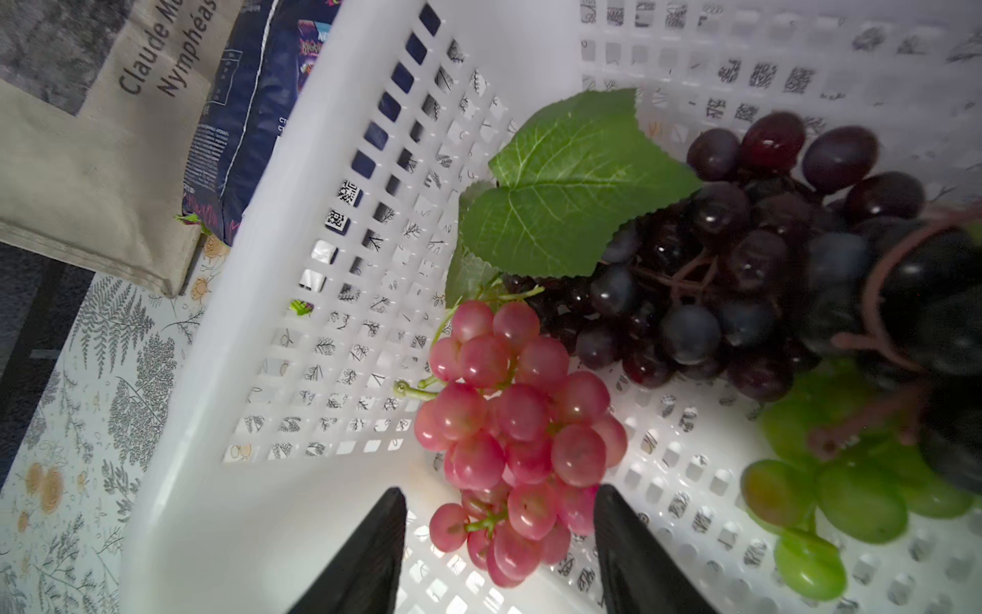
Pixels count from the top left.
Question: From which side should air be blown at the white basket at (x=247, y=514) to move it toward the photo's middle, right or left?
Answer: Left

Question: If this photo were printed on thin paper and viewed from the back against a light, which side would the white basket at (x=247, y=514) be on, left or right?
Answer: Right

